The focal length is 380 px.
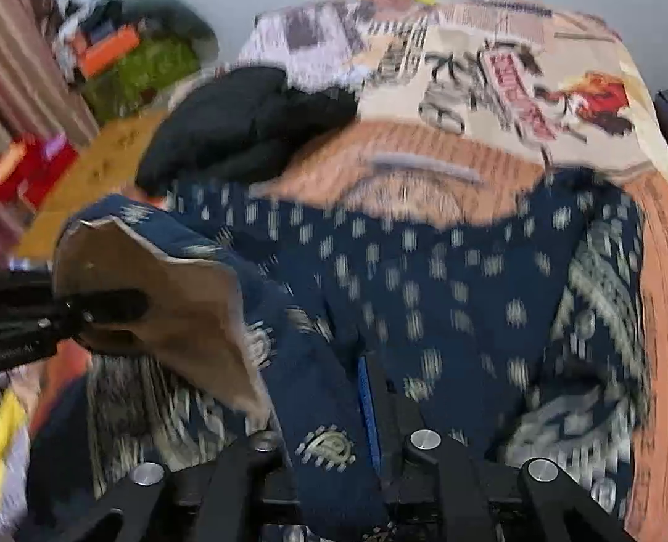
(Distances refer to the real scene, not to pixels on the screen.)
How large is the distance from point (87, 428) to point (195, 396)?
10.2 cm

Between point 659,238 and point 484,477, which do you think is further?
point 659,238

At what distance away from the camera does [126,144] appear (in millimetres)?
839

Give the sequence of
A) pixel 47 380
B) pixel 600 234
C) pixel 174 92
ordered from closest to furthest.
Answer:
pixel 600 234 < pixel 47 380 < pixel 174 92

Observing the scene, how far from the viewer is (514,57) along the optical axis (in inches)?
19.37

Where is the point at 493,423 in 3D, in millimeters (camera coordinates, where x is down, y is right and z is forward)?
(68, 71, 150)

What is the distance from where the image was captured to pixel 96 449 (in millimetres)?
213

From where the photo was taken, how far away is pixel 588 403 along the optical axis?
0.14 m

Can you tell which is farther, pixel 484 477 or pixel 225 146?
pixel 225 146

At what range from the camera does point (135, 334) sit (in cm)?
21.0

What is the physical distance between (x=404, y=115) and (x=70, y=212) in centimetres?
74.3

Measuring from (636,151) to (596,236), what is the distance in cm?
31.0

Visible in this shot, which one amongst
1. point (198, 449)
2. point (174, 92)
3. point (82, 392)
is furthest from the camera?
point (174, 92)

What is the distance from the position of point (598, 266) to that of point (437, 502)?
16.7 cm

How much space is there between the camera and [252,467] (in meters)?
0.07

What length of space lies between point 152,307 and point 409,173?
0.853 ft

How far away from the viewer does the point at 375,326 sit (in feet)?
0.66

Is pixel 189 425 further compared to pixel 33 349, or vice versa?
pixel 189 425

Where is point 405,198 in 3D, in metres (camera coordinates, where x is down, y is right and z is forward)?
(-0.066, 0.065, 0.338)

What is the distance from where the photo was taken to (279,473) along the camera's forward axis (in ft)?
0.25

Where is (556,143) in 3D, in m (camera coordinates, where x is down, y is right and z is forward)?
(-0.148, 0.256, 0.367)

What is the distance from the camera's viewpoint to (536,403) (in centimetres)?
15.6

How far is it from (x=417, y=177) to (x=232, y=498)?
331mm
